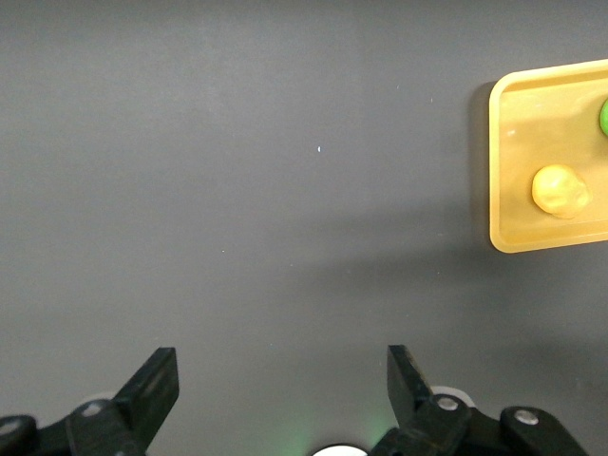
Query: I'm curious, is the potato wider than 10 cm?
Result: no
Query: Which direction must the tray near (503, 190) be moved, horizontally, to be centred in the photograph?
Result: left
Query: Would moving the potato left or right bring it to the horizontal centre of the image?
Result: left
